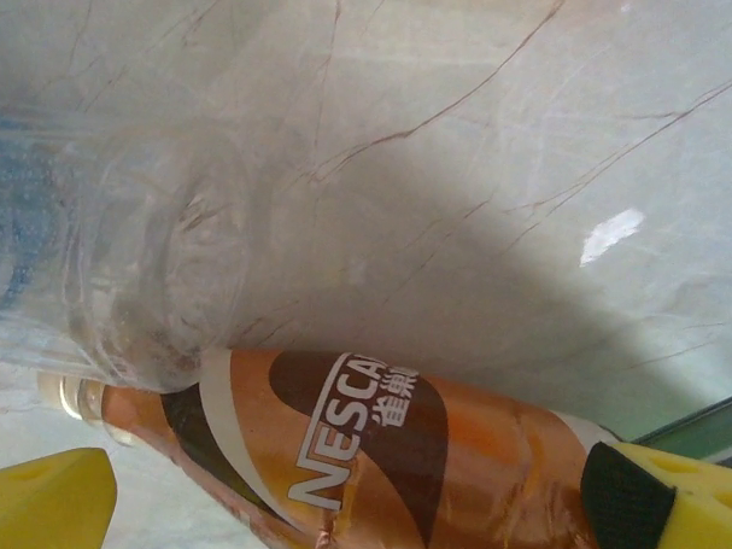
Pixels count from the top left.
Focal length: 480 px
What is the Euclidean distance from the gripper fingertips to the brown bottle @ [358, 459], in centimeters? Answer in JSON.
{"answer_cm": 1}
